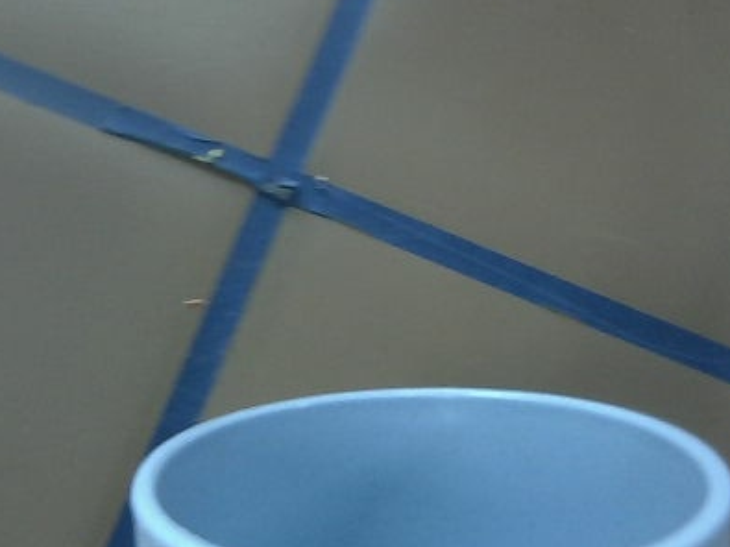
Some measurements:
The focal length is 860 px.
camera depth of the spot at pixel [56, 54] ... 24.2 cm
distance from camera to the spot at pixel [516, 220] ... 25.2 cm
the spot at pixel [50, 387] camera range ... 22.6 cm
